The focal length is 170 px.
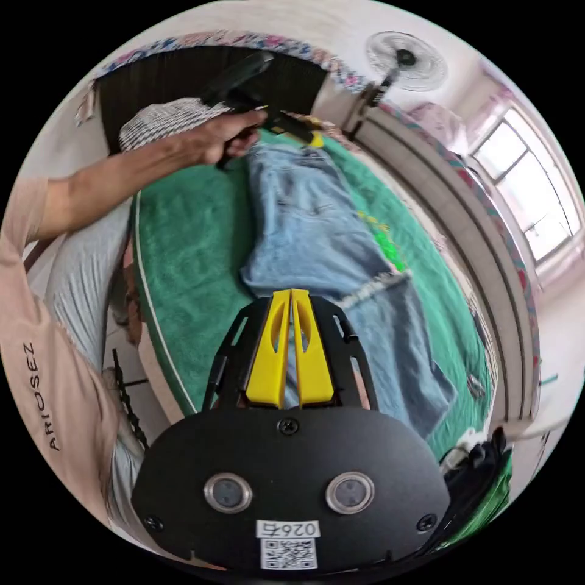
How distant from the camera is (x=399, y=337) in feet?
1.146

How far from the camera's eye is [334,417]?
0.046 meters

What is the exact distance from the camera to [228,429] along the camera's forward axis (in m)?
0.042

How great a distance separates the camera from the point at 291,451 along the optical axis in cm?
3.8

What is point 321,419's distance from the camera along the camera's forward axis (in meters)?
0.046

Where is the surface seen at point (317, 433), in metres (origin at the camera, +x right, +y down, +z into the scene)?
(0.007, 0.042, 0.042)

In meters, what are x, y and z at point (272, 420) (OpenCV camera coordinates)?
(-0.007, 0.039, 0.046)

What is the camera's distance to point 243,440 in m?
0.040

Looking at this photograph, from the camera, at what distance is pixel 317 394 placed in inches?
2.37

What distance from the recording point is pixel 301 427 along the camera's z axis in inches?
1.73

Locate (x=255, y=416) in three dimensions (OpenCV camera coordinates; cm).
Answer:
(-1.3, 3.9, 4.7)

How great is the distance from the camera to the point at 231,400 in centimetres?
5.8
